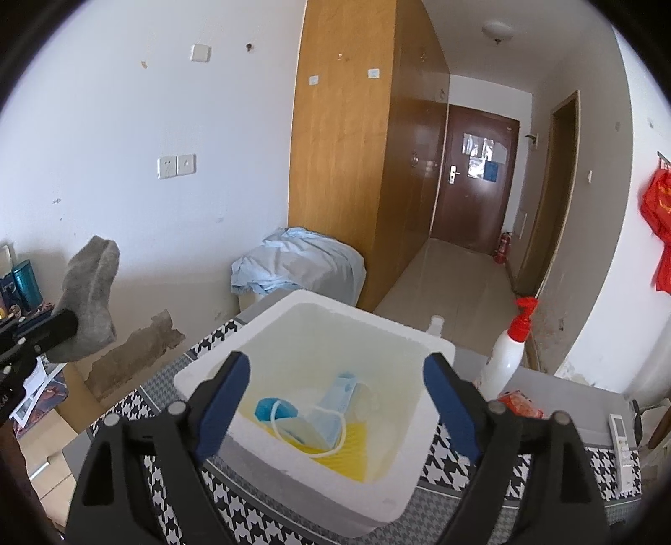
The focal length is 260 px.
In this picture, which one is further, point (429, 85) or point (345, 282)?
point (429, 85)

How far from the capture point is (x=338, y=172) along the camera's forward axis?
131.4 centimetres

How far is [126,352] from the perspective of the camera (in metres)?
0.816

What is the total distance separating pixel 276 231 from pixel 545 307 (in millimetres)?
1953

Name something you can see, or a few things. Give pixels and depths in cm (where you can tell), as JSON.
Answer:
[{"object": "light blue face mask", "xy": [331, 409]}, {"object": "white foam box", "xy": [402, 499], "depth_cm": 10.0}, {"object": "yellow sponge cloth", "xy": [352, 451]}]

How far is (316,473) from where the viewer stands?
0.113m

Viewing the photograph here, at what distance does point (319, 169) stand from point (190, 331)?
1.122 meters

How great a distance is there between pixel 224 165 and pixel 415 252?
7.612 ft

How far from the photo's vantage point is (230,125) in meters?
0.956

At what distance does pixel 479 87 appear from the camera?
2.311m

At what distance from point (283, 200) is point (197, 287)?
2.424 feet

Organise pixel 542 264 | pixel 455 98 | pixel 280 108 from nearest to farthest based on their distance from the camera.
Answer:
pixel 280 108 < pixel 542 264 < pixel 455 98

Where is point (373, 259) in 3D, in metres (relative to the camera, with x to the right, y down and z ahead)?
(0.218, -0.152, 1.491)

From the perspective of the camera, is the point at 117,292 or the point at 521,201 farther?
the point at 521,201

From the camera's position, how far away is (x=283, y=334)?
24.7 centimetres

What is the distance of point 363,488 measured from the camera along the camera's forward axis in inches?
4.19

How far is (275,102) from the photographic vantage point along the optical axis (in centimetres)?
111.9

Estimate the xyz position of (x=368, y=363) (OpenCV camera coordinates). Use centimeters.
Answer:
(3.3, 8.0, 25.6)
